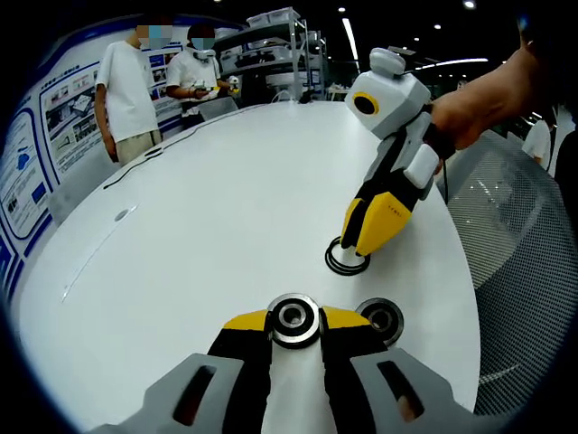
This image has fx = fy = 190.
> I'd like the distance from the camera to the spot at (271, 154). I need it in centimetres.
Seen from the camera, the spot at (271, 154) lies at a depth of 41.3 cm.
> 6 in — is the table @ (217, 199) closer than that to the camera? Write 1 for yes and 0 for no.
0
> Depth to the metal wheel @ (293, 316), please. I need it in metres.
The metal wheel @ (293, 316) appears at a camera distance of 0.128 m.
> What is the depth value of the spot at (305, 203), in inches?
The distance from the camera to the spot at (305, 203) is 10.3 in.
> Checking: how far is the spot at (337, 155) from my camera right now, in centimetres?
Looking through the camera, the spot at (337, 155) is about 38.5 cm away.
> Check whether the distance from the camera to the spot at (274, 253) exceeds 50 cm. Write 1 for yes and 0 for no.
0
